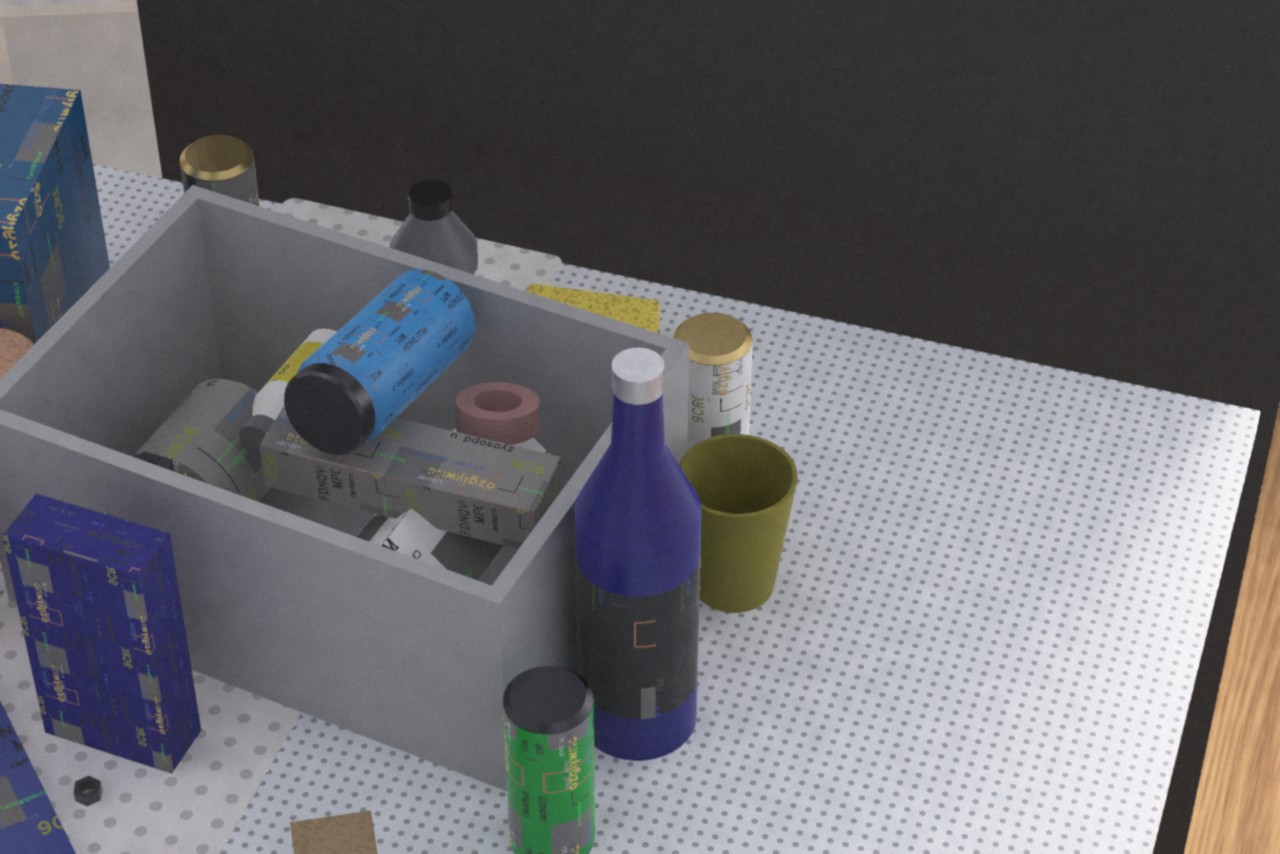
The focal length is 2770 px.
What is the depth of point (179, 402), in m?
1.972
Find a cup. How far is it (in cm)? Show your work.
Location: (740, 539)
Opposite edges: (732, 434), (759, 606)
Size in the image = √((759 - 732)² + (606 - 434)²) = 174 px
Real size ≈ 11.7 cm
Distance = focal length × real size / size in the image = 2770 × 11.7 / 174 = 186.3 cm
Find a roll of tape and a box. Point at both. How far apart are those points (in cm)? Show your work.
Roll of tape: pixel (498, 412), depth ≈ 179.3 cm
Box: pixel (104, 631), depth ≈ 167.6 cm
Gap across the image ≈ 26.8 cm
Depth gap = 179.3 - 167.6 = 11.7 cm
Distance = √(gap across the image² + depth gap²) = √(26.8² + 11.7²) = 29.2 cm
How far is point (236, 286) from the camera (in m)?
1.947
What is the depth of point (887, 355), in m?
2.047
